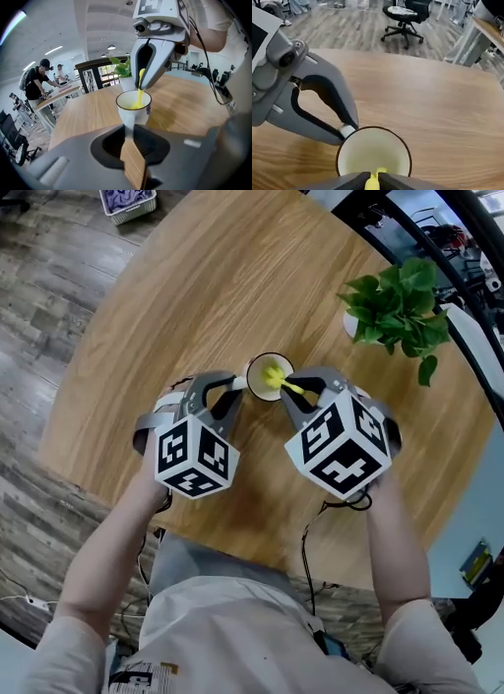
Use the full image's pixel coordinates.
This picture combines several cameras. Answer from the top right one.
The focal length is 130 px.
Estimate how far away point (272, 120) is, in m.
0.122
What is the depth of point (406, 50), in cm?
185.2
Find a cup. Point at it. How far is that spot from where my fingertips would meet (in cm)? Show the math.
Where the fingertips would meet: at (367, 168), depth ≈ 10.7 cm
Cup: at (373, 152), depth ≈ 13.6 cm
Ahead = object depth - fingertip depth = 13.6 - 10.7 = 2.9 cm
Right of the fingertips ≈ 0.4 cm
Down from the fingertips ≈ -0.5 cm
Distance = √(ahead² + right² + down²) = √(2.9² + 0.4² + (-0.5)²) = 3.0 cm
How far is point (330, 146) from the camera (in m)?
0.230
